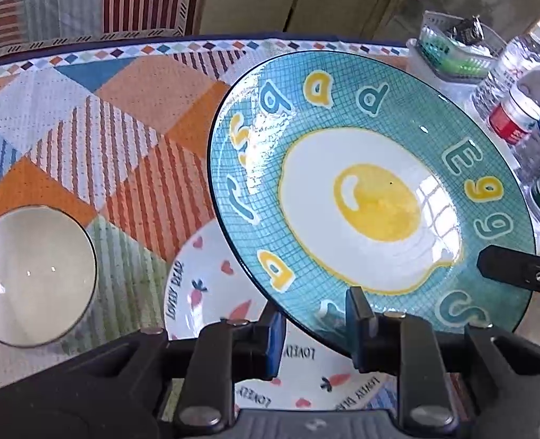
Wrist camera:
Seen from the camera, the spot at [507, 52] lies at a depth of 44.6 centimetres.
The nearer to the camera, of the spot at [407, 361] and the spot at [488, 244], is the spot at [407, 361].
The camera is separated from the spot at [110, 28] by 111.0 centimetres.
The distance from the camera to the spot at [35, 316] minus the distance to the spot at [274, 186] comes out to 9.7 centimetres.
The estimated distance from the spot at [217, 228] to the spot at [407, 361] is 27.7 centimetres.
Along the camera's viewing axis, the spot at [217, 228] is 34.2 centimetres out.
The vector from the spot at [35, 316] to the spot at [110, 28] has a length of 113.2 centimetres.
